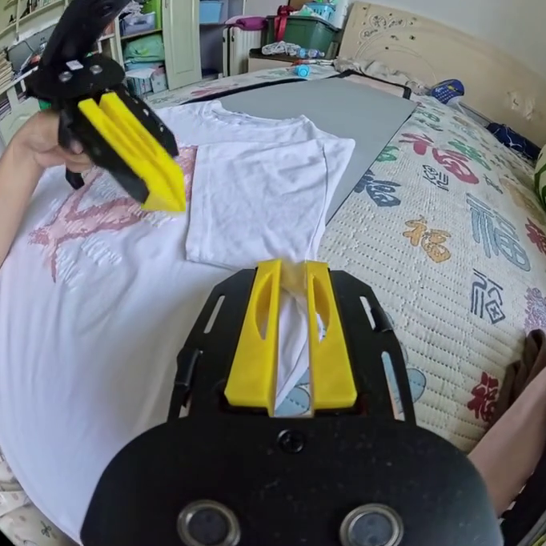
Question: camera to the spot at pixel (416, 272) distance pls
(Unit: meters)
Answer: 0.263 m

Question: Tell me how far into the scene the spot at pixel (254, 186) sits, measured from the camera. (Unit: meters)
Answer: 0.325 m

Question: How much more distant than the spot at pixel (293, 340) is the spot at pixel (330, 194), in meters?
Answer: 0.106 m

Question: Checking: how far is the spot at pixel (475, 249) from my camera right now, in meters?
Answer: 0.290 m

Question: what depth is the spot at pixel (417, 226) at
(Unit: meters)
Answer: 0.311 m

Question: I want to know how far the spot at pixel (149, 295) is from the camera. (Unit: meters)
Answer: 0.232 m

Question: How far is the spot at pixel (417, 226) from the spot at pixel (293, 340), in meters?
Answer: 0.272 m

